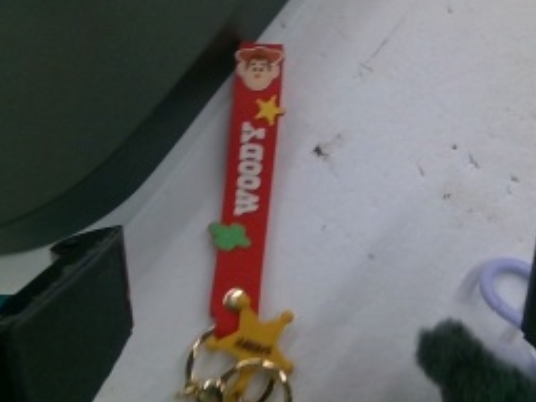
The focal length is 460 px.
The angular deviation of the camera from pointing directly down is 17°.
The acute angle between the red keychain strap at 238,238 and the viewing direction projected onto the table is 7°.
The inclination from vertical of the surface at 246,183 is 80°.
